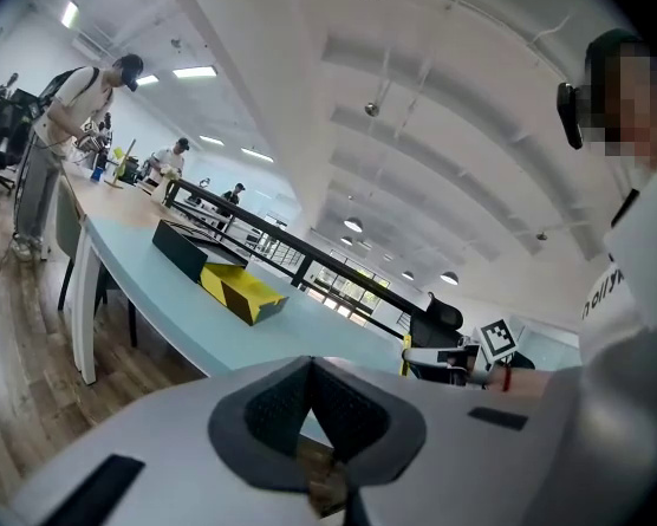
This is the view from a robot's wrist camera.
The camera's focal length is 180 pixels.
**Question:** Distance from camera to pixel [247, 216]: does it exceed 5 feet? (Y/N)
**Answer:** N

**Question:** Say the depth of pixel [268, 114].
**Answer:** Around 6.2 feet.

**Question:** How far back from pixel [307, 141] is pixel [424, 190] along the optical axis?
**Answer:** Around 1.6 feet deeper.

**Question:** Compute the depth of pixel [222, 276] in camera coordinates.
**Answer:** 1.6 feet or so.

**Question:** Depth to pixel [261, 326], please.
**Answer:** Depth: 1.2 feet.

